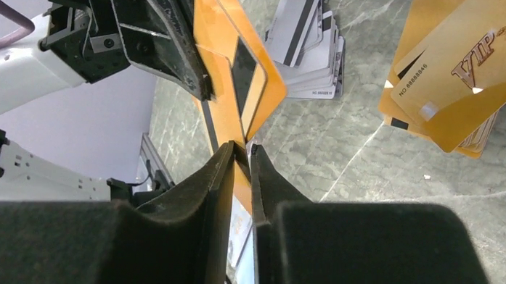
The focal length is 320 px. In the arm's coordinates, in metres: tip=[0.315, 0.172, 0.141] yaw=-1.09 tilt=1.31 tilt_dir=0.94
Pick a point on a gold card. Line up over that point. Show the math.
Gold card: pixel (489, 47)
Where the gripper would land: (409, 155)
Error right in the picture: about 0.063 m
Error up in the picture: about 0.054 m
Picture right, in the arm's axes = (cos(yaw), sin(yaw)) = (cos(-1.09), sin(-1.09)) = (0.462, -0.887)
Picture up, in the arm's axes = (-sin(yaw), cos(yaw)) = (0.887, 0.462)
Move = error right * picture right + error up * picture up = 0.063 * (0.462, -0.887) + 0.054 * (0.887, 0.462) = (0.077, -0.031) m
Target = tip + move = (0.315, 0.172) + (0.077, -0.031) = (0.392, 0.141) m
Distance to move = sqrt(0.077^2 + (-0.031)^2) = 0.083 m
Lined up before the move (within 0.02 m)? 0.083 >= 0.02, so no
